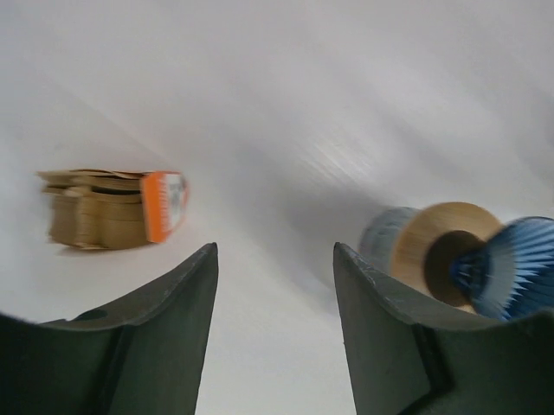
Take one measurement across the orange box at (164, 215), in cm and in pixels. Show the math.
True size ~ 5.5 cm
Edges: (164, 171), (164, 240)
Apparent size = 240 - 171 = 69 px
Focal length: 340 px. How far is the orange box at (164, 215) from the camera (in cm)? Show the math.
Distance = focal length * true size / apparent size = 340 * 5.5 / 69 = 27.1 cm
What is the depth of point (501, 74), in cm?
42.2
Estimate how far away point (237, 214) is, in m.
0.374
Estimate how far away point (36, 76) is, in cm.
34.2
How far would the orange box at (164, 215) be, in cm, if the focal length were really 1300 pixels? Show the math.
Distance = focal length * true size / apparent size = 1300 * 5.5 / 69 = 103.6 cm
